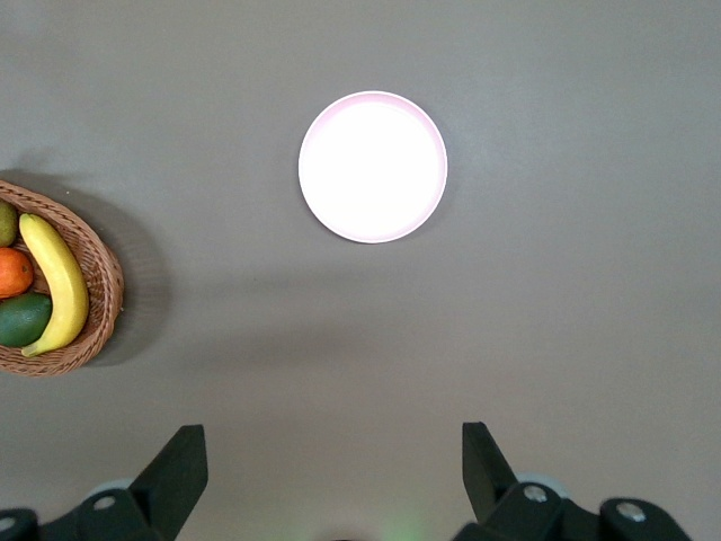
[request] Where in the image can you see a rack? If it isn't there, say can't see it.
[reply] can't see it
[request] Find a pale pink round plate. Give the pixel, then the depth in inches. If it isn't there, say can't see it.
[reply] x=374, y=168, 23.2 in
